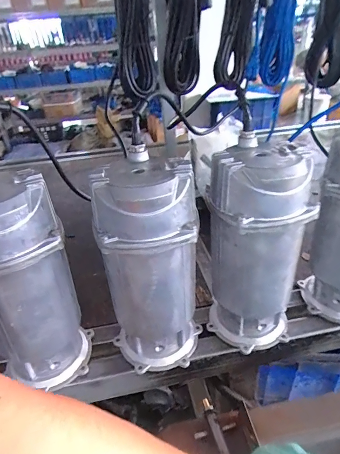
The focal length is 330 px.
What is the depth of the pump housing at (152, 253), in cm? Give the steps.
Opposite edges: (142, 161), (151, 372)
Physical size ≈ 28.9 cm
Size in pixels = √((151 - 142)² + (372 - 161)²) = 211 px
Distance from the camera = focal length × physical size / size in pixels = 330 × 28.9 / 211 = 45.2 cm
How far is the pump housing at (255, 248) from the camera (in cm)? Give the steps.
Opposite edges: (264, 143), (265, 349)
Physical size ≈ 29.5 cm
Size in pixels = √((265 - 264)² + (349 - 143)²) = 206 px
Distance from the camera = focal length × physical size / size in pixels = 330 × 29.5 / 206 = 47.3 cm
